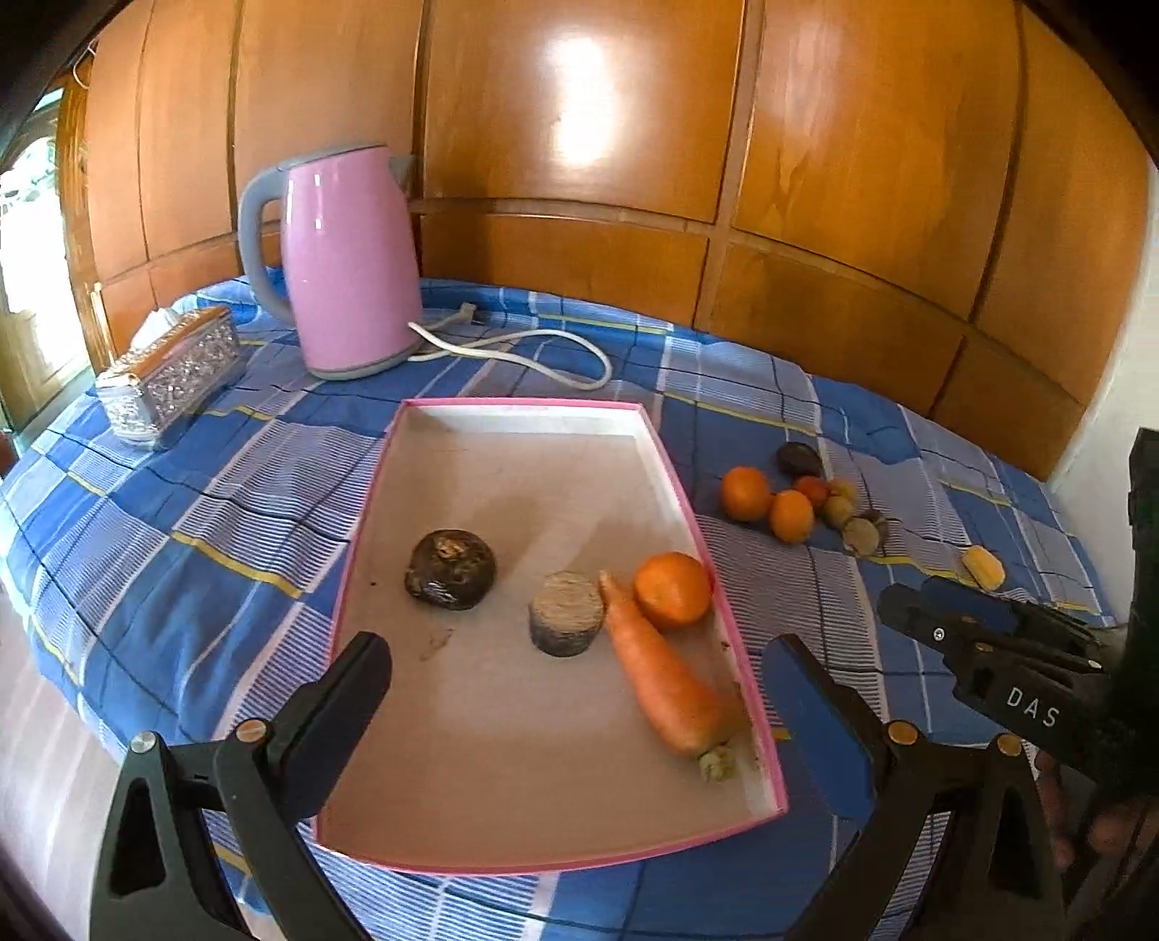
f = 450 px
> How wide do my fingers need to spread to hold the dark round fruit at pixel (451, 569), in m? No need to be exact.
Something like 0.05 meters.
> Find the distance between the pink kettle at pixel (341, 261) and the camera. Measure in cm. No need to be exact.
33 centimeters.
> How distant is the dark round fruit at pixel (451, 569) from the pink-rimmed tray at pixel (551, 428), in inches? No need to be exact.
That's roughly 6 inches.
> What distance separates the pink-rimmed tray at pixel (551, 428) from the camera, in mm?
It's about 347 millimeters away.
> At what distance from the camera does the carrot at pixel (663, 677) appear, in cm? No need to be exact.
Looks like 19 centimeters.
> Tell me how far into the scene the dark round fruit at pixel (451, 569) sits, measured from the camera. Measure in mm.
Approximately 218 millimeters.
